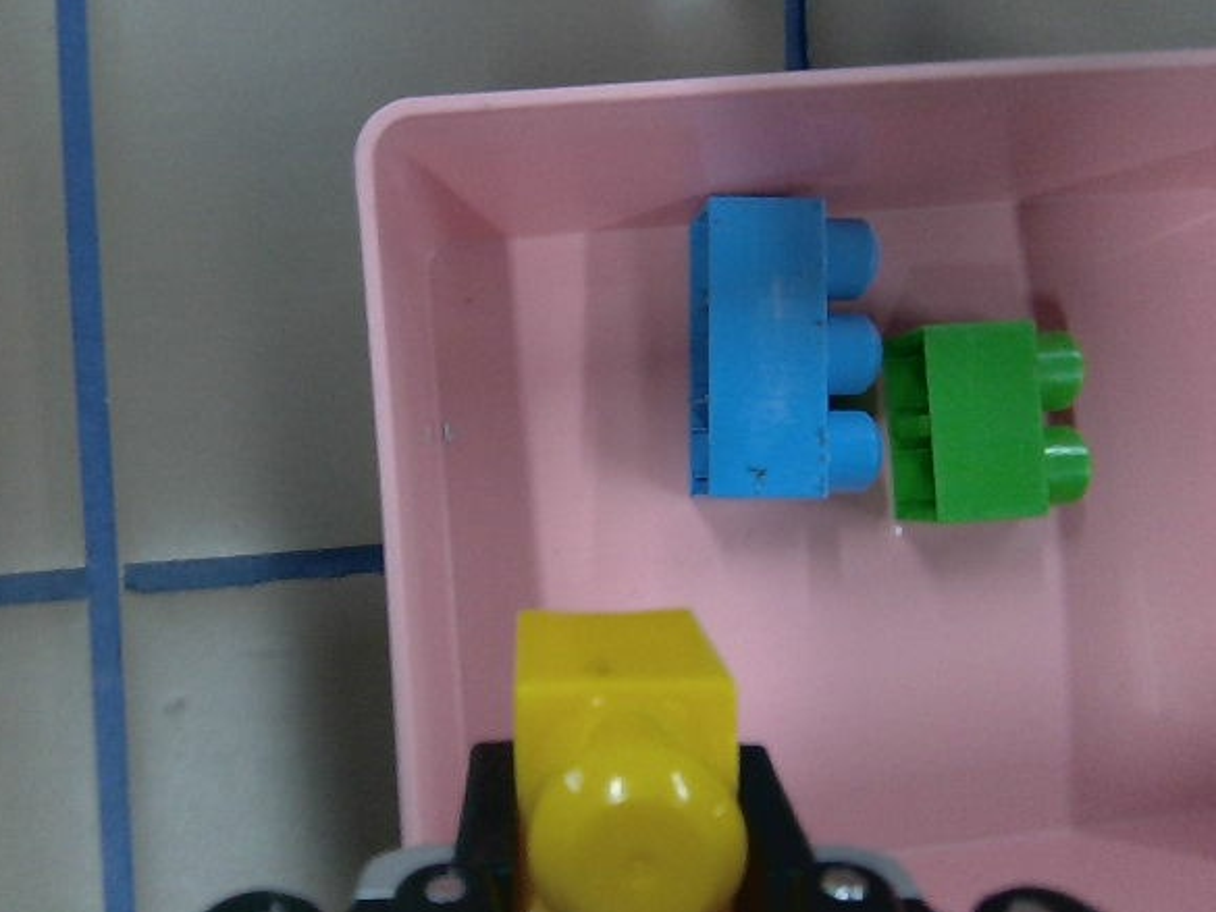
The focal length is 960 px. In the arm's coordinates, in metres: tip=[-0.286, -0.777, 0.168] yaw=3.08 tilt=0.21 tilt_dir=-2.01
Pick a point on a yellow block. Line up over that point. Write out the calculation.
Yellow block: pixel (626, 755)
Going straight down, the gripper lands at: (631, 793)
Error right in the picture ≈ -0.006 m
Error up in the picture ≈ 0.014 m
Picture right, in the arm's axes = (cos(yaw), sin(yaw)) = (cos(3.08), sin(3.08)) = (-0.998, 0.062)
Picture up, in the arm's axes = (-sin(yaw), cos(yaw)) = (-0.062, -0.998)
Move = error right × picture right + error up × picture up = -0.006 × (-0.998, 0.062) + 0.014 × (-0.062, -0.998) = (0.005, -0.014) m
New position = tip + move = (-0.286, -0.777) + (0.005, -0.014) = (-0.281, -0.791) m
Length of the move = √(0.005² + (-0.014)²) = 0.015 m
Lined up before the move (within 0.02 m)? 0.015 < 0.02, so yes
